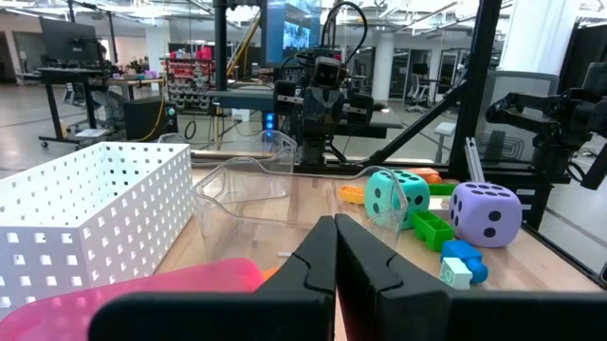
Hey, is the white perforated basket at <60, 242> more than 410mm away from the gripper's fingertips if you measure in a straight line? nope
Horizontally, is the gripper to the left or right of the pink tray at <53, 318> in the frame? right
which vertical way in the frame should the gripper move to stay clear of the pink tray at <53, 318>? up
If we drive the gripper forward 60mm, do the fingertips go past the point where they'd be even with the pink tray at <53, 318>? nope
